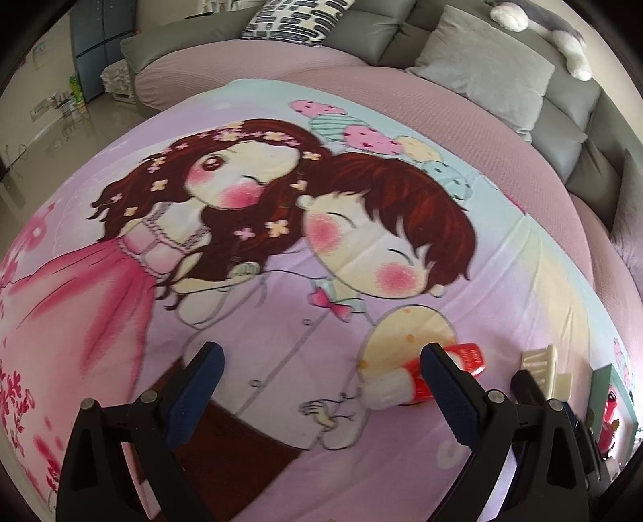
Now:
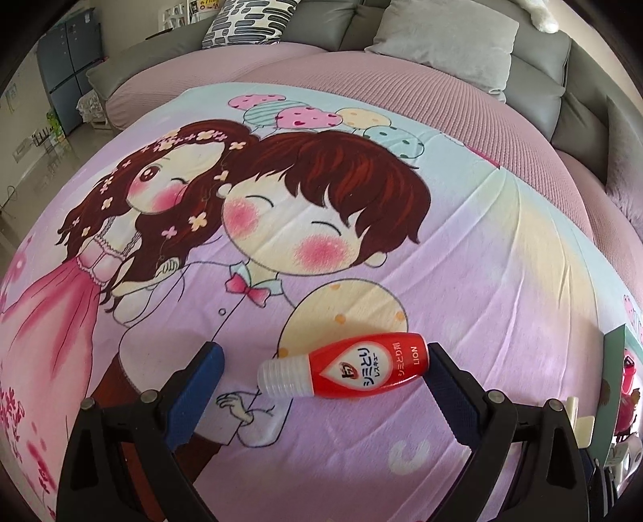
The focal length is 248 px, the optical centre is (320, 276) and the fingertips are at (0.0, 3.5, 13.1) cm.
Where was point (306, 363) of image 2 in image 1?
[402, 377]
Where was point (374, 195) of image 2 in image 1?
[437, 231]
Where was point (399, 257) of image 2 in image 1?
[455, 291]
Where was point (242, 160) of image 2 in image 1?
[319, 173]
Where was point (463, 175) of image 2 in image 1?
[499, 220]
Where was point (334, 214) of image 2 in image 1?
[406, 244]
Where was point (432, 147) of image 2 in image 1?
[476, 189]
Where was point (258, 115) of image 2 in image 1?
[325, 127]
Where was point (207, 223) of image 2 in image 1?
[290, 232]
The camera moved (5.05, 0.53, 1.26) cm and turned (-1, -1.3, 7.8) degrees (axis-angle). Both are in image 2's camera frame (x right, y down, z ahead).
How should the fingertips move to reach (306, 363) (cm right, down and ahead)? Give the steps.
Match in image 1: (402, 377)
Lens distortion: too large to triangulate
Depth ≈ 9.9 cm
Right of the camera = (x - centre x) × depth / focal length = (306 - 320) × 9.9 / 248 = -0.6 cm
Down from the camera = (y - centre y) × depth / focal length = (363 - 276) × 9.9 / 248 = 3.5 cm
Offset = (right, down, depth) - fingertips = (-0.6, 3.5, 9.9) - (0.0, 3.5, 13.1) = (-0.6, 0.0, -3.2) cm
Would the fingertips close on that exact spot? maybe
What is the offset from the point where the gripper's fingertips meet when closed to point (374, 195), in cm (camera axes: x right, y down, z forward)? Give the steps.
Match in image 1: (437, 231)
Lens distortion: too large to triangulate
Depth ≈ 15.5 cm
Right of the camera ≈ 3.6 cm
Down from the camera ≈ -5.4 cm
Offset = (right, down, depth) - fingertips = (3.6, -5.4, 15.5) - (0.0, 3.5, 13.1) = (3.6, -8.9, 2.4) cm
Would the fingertips close on that exact spot? no
